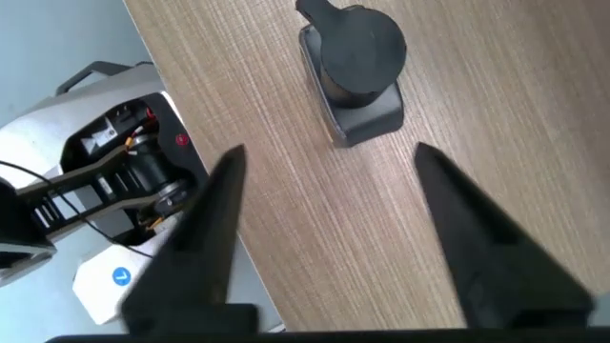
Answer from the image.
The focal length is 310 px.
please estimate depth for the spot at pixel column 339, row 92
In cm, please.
That's 13.3 cm.
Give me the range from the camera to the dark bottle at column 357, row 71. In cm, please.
Depth: 12.3 cm.
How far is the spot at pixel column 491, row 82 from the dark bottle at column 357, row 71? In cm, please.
Around 18.4 cm, point to point.
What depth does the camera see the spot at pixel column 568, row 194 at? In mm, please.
Estimated at 252 mm.
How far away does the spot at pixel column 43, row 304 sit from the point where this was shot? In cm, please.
104.6 cm, roughly.
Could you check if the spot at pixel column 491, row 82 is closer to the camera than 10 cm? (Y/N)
N.
